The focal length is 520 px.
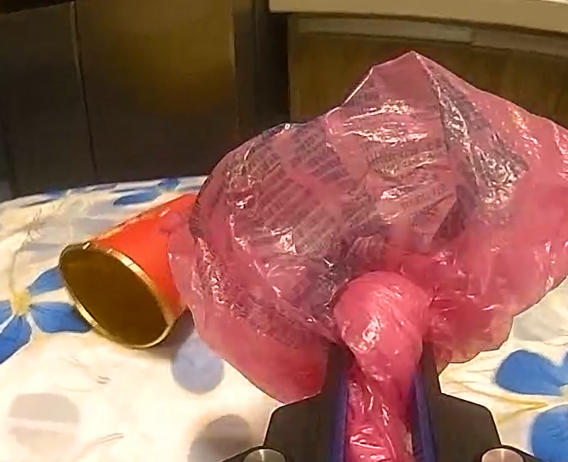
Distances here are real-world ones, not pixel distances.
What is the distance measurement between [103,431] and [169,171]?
78.3cm

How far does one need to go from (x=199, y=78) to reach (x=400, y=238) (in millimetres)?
797

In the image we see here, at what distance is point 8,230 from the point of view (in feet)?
1.37

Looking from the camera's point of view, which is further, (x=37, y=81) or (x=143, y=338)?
(x=37, y=81)

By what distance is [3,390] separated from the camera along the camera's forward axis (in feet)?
0.79

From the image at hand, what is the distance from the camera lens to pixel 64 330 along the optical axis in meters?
0.28

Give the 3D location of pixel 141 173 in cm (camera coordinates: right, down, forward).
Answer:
(-28.0, -11.1, 99.7)

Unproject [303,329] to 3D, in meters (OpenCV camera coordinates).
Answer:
(0.004, 0.022, 0.115)

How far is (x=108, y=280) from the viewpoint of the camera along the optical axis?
0.28 metres

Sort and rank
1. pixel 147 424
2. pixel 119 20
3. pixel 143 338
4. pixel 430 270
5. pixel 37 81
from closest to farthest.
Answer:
pixel 430 270, pixel 147 424, pixel 143 338, pixel 119 20, pixel 37 81

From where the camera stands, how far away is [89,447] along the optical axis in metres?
0.21

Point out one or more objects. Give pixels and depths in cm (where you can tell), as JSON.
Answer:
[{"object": "pink bag", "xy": [411, 207], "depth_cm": 11.3}, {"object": "red can", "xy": [130, 275]}]

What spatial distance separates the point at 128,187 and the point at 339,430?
1.399ft

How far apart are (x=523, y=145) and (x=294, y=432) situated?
83mm

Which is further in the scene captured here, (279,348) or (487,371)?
(487,371)

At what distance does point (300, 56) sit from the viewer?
35.12 inches

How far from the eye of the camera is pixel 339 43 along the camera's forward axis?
0.85 m

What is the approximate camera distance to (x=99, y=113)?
38.53 inches
